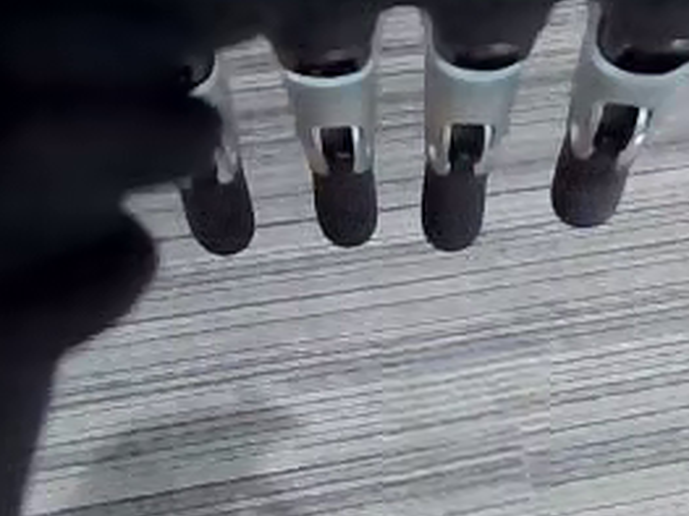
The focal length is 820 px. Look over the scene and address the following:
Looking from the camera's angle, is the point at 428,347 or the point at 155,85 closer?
the point at 155,85

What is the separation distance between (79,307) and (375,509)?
22.00 inches

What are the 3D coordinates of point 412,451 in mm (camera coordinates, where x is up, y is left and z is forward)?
(-147, -51, 612)

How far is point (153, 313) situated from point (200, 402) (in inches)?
3.01

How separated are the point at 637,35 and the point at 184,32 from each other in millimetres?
72

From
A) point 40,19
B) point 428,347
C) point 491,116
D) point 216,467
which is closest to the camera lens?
point 40,19

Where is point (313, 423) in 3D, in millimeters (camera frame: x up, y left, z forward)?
(-125, 24, 612)

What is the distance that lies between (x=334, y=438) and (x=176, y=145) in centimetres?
55.4

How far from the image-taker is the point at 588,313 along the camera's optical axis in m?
0.656

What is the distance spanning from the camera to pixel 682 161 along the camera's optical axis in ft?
2.310

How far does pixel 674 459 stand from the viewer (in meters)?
0.623

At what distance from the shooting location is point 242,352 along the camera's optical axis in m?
0.620

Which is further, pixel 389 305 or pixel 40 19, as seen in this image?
pixel 389 305

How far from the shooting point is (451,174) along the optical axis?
188mm

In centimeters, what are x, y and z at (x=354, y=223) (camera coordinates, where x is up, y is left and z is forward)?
(0.8, -0.3, 20.2)

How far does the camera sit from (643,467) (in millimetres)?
619

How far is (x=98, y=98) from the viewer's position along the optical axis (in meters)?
0.064

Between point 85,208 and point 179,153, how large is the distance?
13mm

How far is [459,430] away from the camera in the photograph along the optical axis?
0.619m

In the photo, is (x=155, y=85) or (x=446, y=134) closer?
(x=155, y=85)

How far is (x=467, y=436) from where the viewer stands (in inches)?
24.36

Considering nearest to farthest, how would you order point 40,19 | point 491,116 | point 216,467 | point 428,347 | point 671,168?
point 40,19
point 491,116
point 216,467
point 428,347
point 671,168

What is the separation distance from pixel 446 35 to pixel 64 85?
0.092 m
